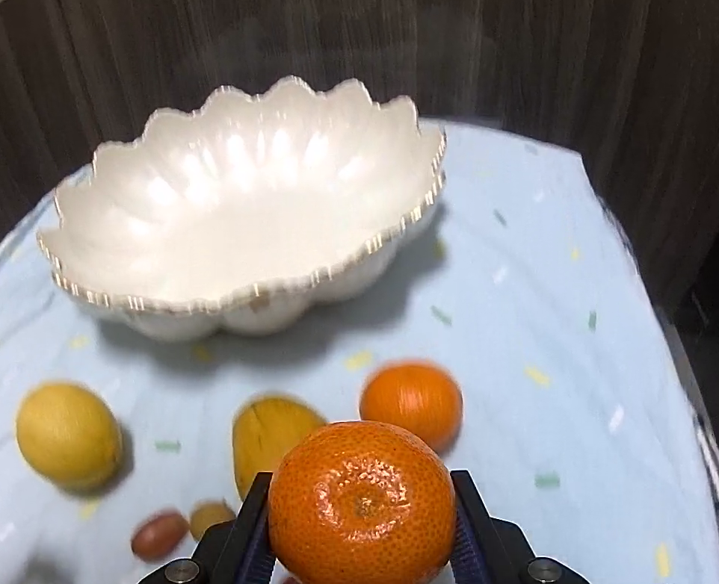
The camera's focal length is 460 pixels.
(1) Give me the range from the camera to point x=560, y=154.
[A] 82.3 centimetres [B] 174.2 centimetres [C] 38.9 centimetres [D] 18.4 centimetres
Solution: [C] 38.9 centimetres
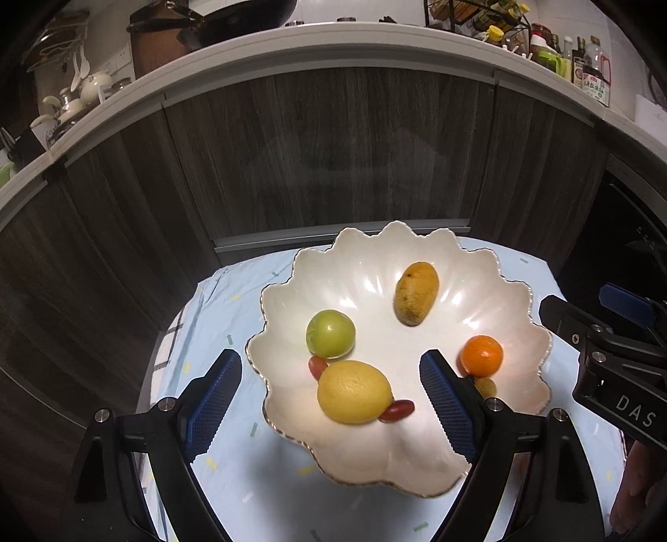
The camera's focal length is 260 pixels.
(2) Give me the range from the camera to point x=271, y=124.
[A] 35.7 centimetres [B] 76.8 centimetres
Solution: [A] 35.7 centimetres
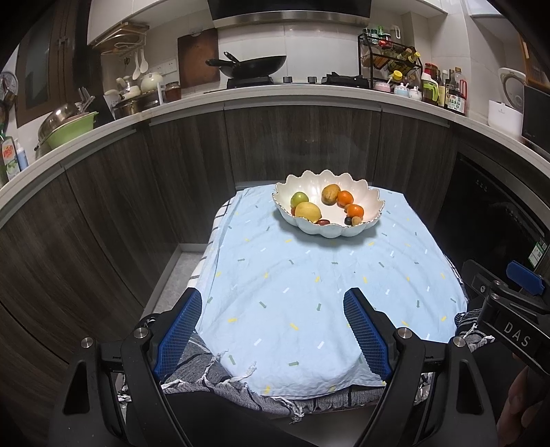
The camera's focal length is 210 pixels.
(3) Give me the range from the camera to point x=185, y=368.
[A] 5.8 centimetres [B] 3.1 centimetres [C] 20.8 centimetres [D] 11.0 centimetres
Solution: [C] 20.8 centimetres
